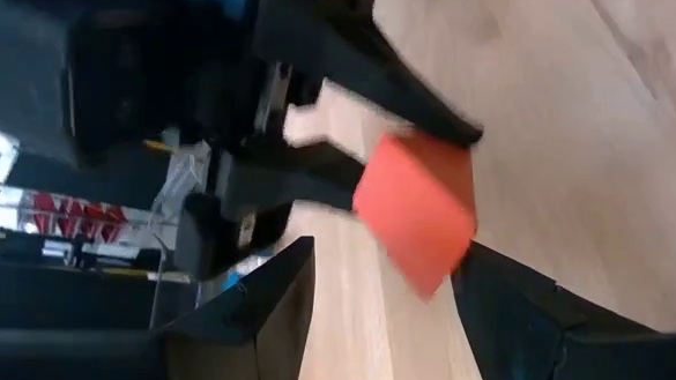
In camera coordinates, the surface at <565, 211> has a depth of 7 inches.
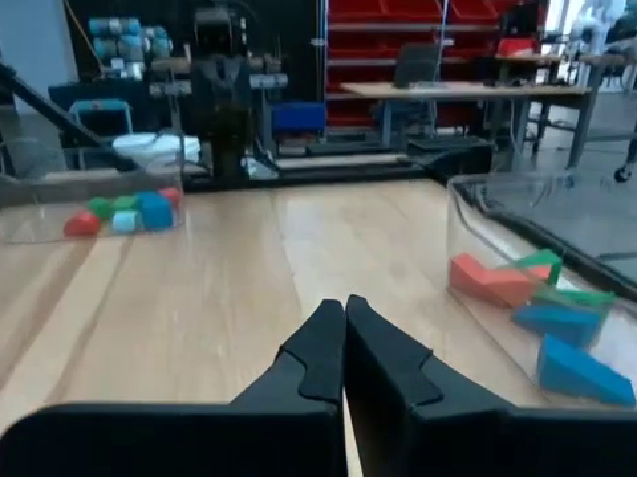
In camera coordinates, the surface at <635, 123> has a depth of 139 inches.
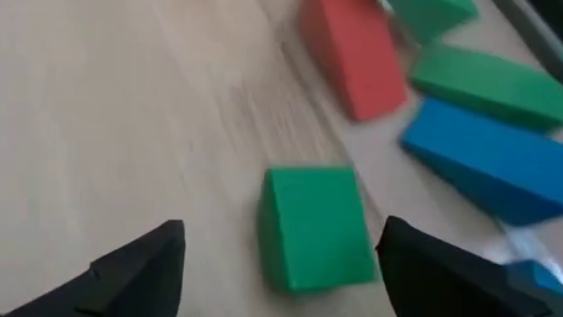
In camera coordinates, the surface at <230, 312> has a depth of 5 inches.
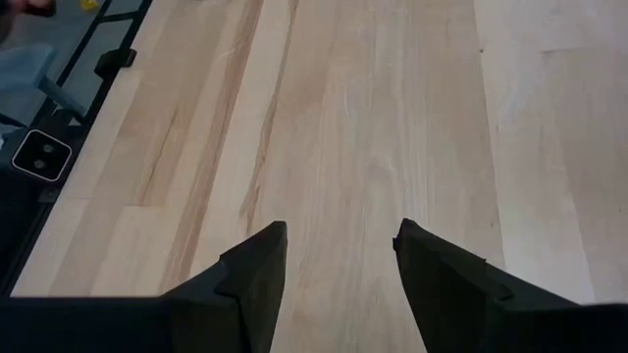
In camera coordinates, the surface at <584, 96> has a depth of 10 inches.
